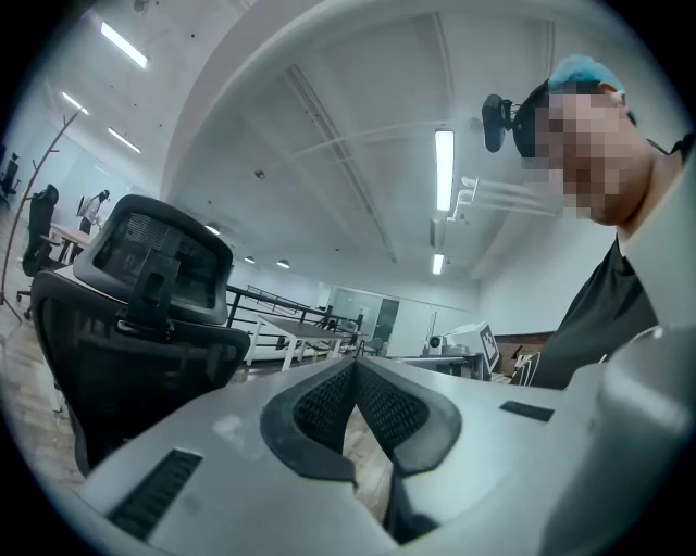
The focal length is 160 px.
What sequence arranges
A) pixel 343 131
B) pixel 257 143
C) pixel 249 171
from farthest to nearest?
1. pixel 249 171
2. pixel 257 143
3. pixel 343 131

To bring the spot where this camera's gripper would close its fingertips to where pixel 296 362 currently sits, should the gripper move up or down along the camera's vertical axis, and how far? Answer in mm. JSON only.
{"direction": "down", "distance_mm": 1571}

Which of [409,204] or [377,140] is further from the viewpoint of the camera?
[409,204]

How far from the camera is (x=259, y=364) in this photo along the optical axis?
2.177m

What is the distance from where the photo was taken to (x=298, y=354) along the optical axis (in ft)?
9.663

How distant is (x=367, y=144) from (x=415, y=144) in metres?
0.698

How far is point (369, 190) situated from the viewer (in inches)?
114.37

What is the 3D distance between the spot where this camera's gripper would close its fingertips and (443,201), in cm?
241.3

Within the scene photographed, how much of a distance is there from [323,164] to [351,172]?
0.549 metres

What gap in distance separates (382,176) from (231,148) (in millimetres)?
3096

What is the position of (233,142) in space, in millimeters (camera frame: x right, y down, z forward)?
(-2283, -2617, 2255)

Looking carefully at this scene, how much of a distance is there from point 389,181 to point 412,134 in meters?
0.966

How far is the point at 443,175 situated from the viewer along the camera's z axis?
60.78 inches

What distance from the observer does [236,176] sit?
10.506 feet

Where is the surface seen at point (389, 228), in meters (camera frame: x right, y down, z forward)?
(0.987, -1.208, 3.971)

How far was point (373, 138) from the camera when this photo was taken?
6.157 feet

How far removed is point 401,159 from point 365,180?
2.617 feet

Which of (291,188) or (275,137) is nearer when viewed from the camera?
(275,137)

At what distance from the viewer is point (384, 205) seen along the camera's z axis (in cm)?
323.5

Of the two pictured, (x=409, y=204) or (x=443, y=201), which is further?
(x=409, y=204)

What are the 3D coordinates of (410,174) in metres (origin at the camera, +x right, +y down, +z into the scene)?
(0.956, -1.636, 2.288)

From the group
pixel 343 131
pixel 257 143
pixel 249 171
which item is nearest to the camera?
pixel 343 131

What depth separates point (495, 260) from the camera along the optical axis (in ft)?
10.043

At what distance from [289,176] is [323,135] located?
1451 mm

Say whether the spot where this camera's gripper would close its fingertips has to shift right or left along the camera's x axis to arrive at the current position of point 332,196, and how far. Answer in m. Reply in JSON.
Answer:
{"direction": "left", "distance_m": 0.407}

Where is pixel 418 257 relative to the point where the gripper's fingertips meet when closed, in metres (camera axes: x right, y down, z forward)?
(2.123, -0.643, 4.834)

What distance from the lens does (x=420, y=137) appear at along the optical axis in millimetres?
1644
